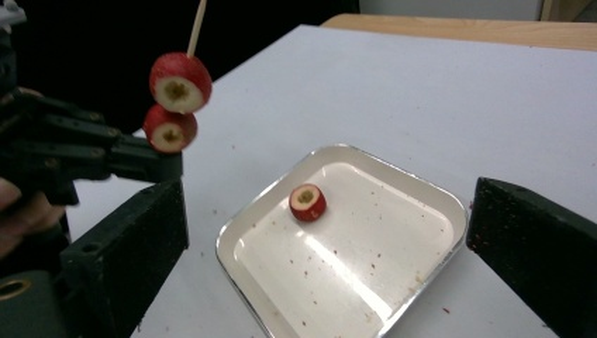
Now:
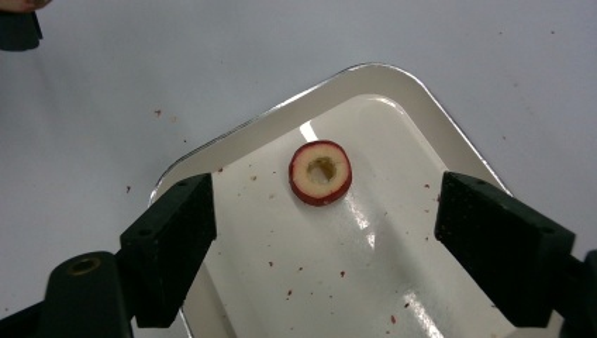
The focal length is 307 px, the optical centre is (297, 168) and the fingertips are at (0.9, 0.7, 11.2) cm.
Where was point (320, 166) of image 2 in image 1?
[305, 197]
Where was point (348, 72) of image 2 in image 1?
[310, 155]
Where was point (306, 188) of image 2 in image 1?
[298, 207]
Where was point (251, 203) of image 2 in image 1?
[274, 235]
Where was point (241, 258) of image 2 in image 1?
[273, 265]
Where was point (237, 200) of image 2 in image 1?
[266, 236]
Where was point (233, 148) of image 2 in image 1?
[256, 212]
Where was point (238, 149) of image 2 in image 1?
[261, 212]
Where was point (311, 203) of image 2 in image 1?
[307, 219]
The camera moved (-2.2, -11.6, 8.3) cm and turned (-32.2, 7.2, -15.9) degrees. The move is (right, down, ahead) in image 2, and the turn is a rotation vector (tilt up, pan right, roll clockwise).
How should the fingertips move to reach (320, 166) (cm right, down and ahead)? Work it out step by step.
In image 1: (305, 197)
Lens distortion: small
Corrected for the turn = (305, 197) rotated by (32.2, -7.2, 15.9) degrees = (282, 10)
Parallax in y = 10 − 166 = -156 px
Pixels from centre = 10 − 168 = -158 px
Depth = (focal length × move down − pixels from centre × move ahead) ÷ parallax = (307 × (-11.6) − (-158) × 8.3) ÷ (-156) = (-3561.2 − (-1311.4)) ÷ (-156) = -2249.8 ÷ (-156) = 14.4 cm
Right of the camera = (x − centre x) × depth ÷ focal length = (320 − 297) × 14.4 ÷ 307 = 1.1 cm
Down from the camera = (y − centre y) × depth ÷ focal length = (166 − 168) × 14.4 ÷ 307 = -0.1 cm
Offset = (right, down, depth) − fingertips = (1.1, -0.1, 14.4) − (0.9, 0.7, 11.2) = (0.2, -0.8, 3.2) cm
Between the fingers? no
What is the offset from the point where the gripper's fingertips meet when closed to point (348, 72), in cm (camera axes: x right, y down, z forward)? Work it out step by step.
In image 1: (310, 155)
Lens distortion: small
Corrected for the turn = (310, 155) rotated by (32.2, -7.2, 15.9) degrees = (301, -42)
Parallax in y = -42 − 72 = -114 px
Pixels from centre = -42 − 168 = -210 px
Depth = (focal length × move down − pixels from centre × move ahead) ÷ parallax = (307 × (-11.6) − (-210) × 8.3) ÷ (-114) = (-3561.2 − (-1743)) ÷ (-114) = -1818.2 ÷ (-114) = 15.9 cm
Right of the camera = (x − centre x) × depth ÷ focal length = (348 − 297) × 15.9 ÷ 307 = 2.6 cm
Down from the camera = (y − centre y) × depth ÷ focal length = (72 − 168) × 15.9 ÷ 307 = -5.0 cm
Offset = (right, down, depth) − fingertips = (2.6, -5.0, 15.9) − (0.9, 0.7, 11.2) = (1.7, -5.7, 4.7) cm
Between the fingers? no
